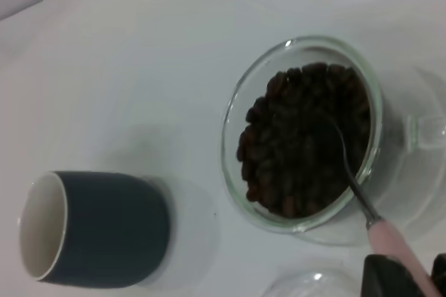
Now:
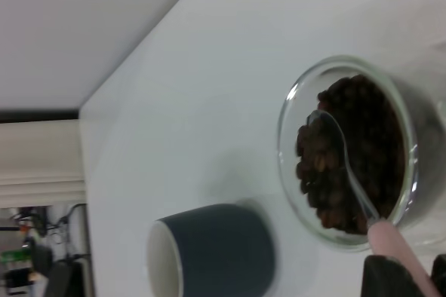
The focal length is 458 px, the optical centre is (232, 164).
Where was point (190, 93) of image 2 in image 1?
[122, 51]
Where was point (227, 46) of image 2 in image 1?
[179, 14]
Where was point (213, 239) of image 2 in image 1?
[111, 207]
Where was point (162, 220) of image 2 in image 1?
[58, 173]
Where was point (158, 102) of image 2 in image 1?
[81, 50]
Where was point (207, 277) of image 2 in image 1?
[93, 246]
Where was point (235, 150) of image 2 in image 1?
[156, 123]
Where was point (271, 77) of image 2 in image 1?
[218, 59]
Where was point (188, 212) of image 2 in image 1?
[89, 173]
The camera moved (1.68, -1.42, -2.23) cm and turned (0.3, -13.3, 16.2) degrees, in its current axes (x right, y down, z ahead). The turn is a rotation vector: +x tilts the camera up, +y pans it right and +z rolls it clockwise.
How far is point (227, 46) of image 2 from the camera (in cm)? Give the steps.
Same point in image 1: (179, 14)
Lens distortion: small
Without the rotation = (179, 14) rotated by (-0.3, 13.3, -16.2) degrees = (245, 24)
Disparity in y = 24 - 46 = -22 px
Pixels from centre = 24 - 164 = -140 px
Depth = (focal length * move down - pixels from centre * move ahead) / disparity = (458 * (-1.42) - (-140) * (-2.23)) / (-22) = (-650.36 - 312.2) / (-22) = -962.56 / (-22) = 43.8 cm
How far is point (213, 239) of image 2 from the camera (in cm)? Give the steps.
Same point in image 1: (111, 207)
Lens distortion: small
Without the rotation = (111, 207) rotated by (-0.3, 13.3, -16.2) degrees = (235, 225)
Disparity in x = 235 - 213 = 22 px
Pixels from centre = 235 - 232 = 3 px
Depth = (focal length * move right - pixels from centre * move ahead) / disparity = (458 * 1.68 - 3 * (-2.23)) / 22 = (769.44 - (-6.69)) / 22 = 776.13 / 22 = 35.3 cm
